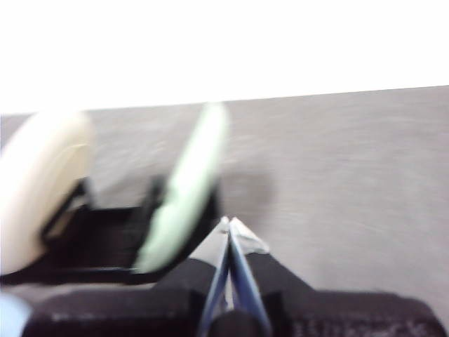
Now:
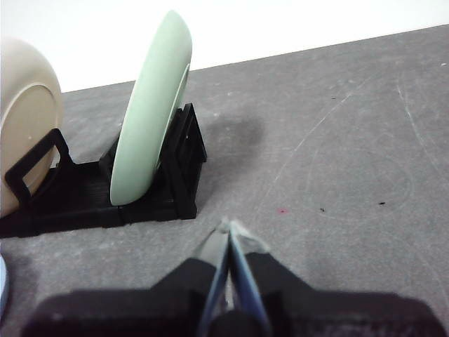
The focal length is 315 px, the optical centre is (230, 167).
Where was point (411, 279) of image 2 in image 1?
out of view
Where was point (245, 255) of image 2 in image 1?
on the gripper
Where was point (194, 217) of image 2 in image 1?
hidden
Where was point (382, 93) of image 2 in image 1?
[389, 160]
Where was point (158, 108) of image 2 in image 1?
[196, 203]
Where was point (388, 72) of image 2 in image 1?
[395, 135]
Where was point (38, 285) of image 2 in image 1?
out of view
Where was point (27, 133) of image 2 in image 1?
[59, 189]
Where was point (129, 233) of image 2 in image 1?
hidden
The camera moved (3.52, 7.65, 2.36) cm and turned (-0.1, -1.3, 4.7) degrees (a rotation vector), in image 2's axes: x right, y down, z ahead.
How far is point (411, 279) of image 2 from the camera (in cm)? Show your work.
In image 1: out of view, so can't triangulate
Depth ≈ 22.5 cm
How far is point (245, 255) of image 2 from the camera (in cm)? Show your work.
In image 1: it moves with the camera, so can't triangulate
Depth ≈ 9.8 cm
